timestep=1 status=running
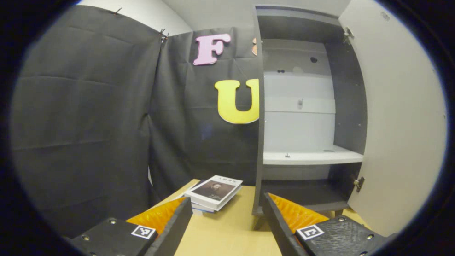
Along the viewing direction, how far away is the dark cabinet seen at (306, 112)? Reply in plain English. The range from the camera to the dark cabinet seen at (306, 112) is 26.0 in.
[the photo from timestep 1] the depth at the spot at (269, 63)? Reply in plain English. The range from the camera to the spot at (269, 63) is 27.8 in.
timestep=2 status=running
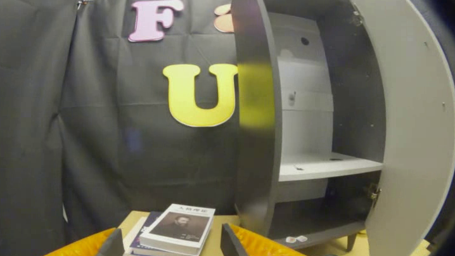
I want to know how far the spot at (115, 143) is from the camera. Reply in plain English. The spot at (115, 143) has a depth from the camera of 32.1 in.
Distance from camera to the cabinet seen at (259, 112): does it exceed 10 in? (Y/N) Y
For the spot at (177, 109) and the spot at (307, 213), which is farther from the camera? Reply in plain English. Comparing the spot at (307, 213) and the spot at (177, 109), the more distant object is the spot at (177, 109).
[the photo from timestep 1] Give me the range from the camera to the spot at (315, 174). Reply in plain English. The estimated depth of the spot at (315, 174) from the camera is 25.3 in.
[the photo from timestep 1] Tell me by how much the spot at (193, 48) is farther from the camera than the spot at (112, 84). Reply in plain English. How much farther the spot at (193, 48) is than the spot at (112, 84) from the camera: 13.9 in.
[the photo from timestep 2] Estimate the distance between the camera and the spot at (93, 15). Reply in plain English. Measured from the camera, the spot at (93, 15) is 32.3 in away.
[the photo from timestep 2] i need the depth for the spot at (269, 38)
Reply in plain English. The camera sees the spot at (269, 38) at a depth of 15.8 in.
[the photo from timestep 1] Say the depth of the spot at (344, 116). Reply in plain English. The estimated depth of the spot at (344, 116) from the camera is 20.0 in.
